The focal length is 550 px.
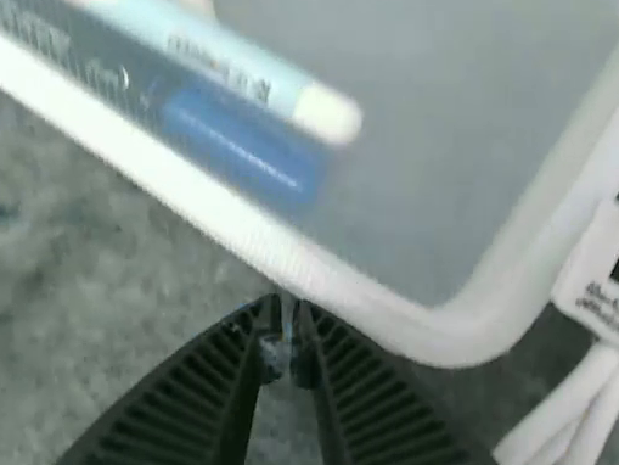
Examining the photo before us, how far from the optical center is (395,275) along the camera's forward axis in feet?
0.48

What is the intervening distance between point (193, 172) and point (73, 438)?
73 mm

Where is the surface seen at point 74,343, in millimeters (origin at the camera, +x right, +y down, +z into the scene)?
(-60, 28, 143)

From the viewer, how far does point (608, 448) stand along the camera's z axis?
0.14 meters

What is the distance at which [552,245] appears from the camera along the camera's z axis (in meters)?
0.14

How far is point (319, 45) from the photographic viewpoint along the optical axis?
0.16 meters

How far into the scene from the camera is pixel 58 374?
0.14 meters

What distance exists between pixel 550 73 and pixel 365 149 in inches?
2.32

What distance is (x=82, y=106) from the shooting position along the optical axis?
14.3 centimetres

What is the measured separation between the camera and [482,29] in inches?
6.24

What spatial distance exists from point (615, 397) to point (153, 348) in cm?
11.1

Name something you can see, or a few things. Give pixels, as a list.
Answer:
- white cable (591, 414)

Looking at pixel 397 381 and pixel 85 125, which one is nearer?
pixel 397 381

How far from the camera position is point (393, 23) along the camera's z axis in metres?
0.16

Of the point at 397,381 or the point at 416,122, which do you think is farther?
the point at 416,122

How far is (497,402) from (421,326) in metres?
0.03

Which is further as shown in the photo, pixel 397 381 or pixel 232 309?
pixel 232 309

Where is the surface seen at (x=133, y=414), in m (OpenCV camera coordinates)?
(-0.030, 0.031, 0.096)
